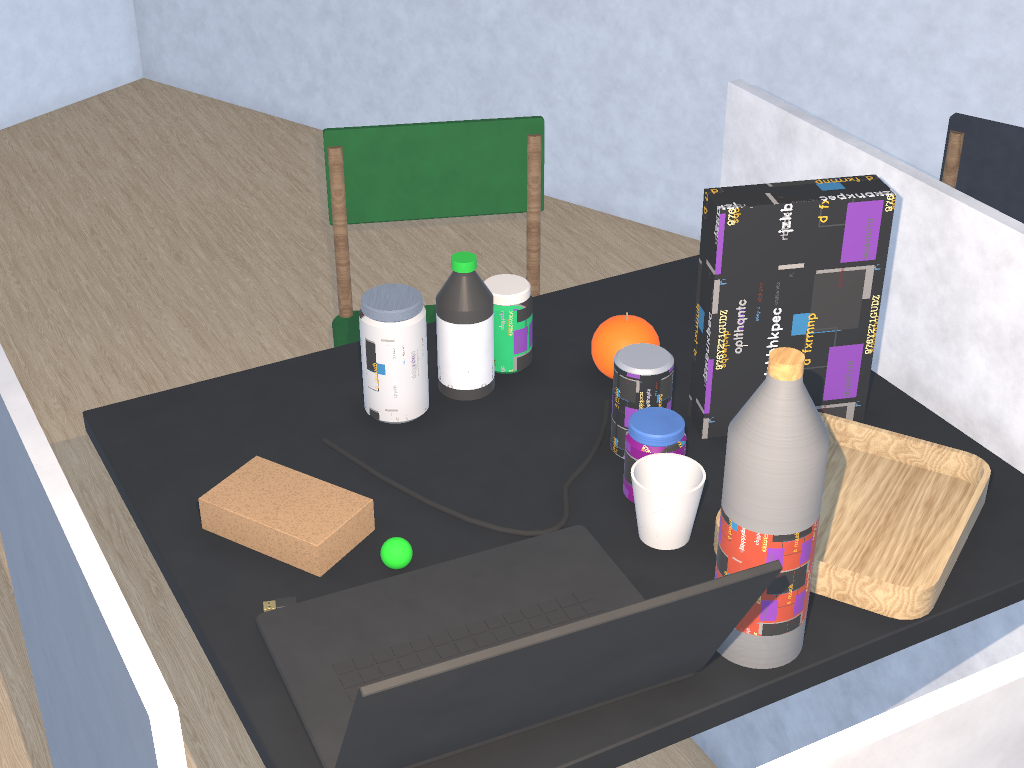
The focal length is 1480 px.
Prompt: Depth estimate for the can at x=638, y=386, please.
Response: Looks like 5.3 feet.

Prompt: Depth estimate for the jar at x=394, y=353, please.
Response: Looks like 5.5 feet.

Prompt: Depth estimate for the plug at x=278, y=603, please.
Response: Looks like 4.7 feet.

